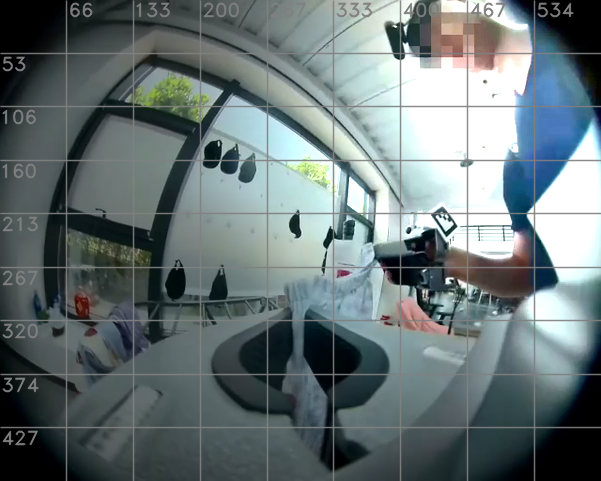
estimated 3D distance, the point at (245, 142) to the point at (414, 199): 12.4 feet.
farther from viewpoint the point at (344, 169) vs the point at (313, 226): The point at (344, 169).
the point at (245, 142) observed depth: 3.5 feet.
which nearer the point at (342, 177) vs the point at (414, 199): The point at (342, 177).
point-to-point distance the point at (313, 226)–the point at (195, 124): 4.6 feet.
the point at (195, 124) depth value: 2.4 feet.
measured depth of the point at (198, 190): 2.9 feet.
